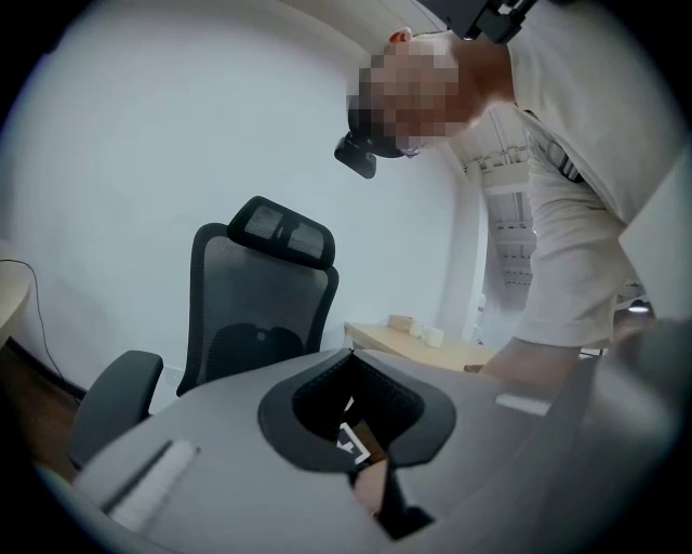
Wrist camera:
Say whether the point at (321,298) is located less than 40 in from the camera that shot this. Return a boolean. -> True
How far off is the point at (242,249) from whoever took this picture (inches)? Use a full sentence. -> The point at (242,249) has a depth from the camera of 17.7 in.
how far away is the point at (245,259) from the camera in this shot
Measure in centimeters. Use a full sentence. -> The distance between the lens and the point at (245,259) is 45.6 cm.
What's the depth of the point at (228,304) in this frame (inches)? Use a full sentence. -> In this image, the depth of the point at (228,304) is roughly 17.1 in.
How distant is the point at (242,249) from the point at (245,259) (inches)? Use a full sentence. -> Measured point to point, the point at (245,259) and the point at (242,249) are 1.3 in apart.
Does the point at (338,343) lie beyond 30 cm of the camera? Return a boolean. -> True
